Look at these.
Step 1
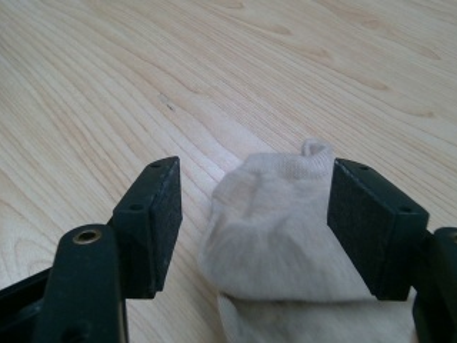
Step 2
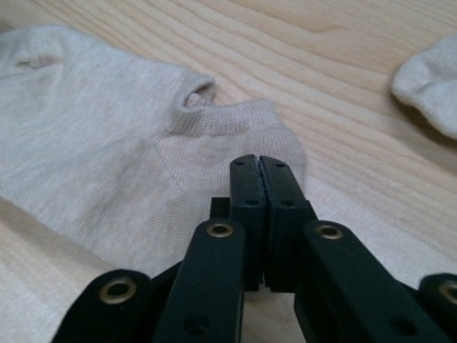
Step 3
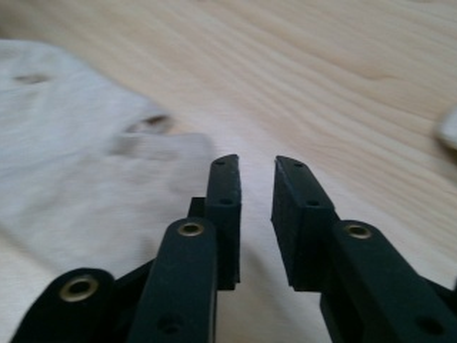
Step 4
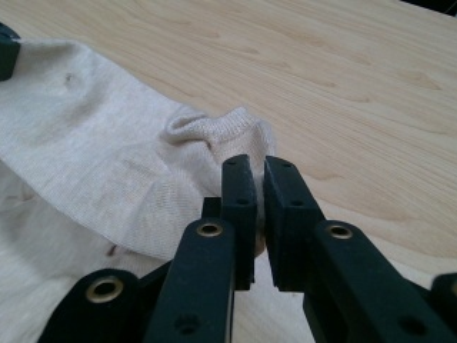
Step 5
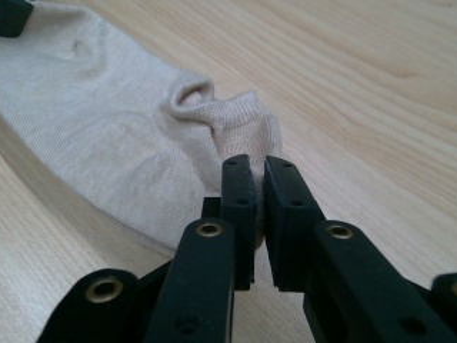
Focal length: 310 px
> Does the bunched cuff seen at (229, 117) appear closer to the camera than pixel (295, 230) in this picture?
no
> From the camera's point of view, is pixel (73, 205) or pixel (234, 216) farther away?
pixel (73, 205)
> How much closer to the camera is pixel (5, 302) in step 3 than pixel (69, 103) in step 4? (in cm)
4.3 cm
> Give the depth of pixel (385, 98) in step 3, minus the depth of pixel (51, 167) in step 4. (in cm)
4.1 cm
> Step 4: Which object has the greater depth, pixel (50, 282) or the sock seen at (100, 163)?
pixel (50, 282)
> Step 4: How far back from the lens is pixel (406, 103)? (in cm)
around 26.8 cm
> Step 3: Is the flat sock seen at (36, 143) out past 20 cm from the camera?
no
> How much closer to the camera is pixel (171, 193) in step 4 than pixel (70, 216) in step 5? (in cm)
2.7 cm
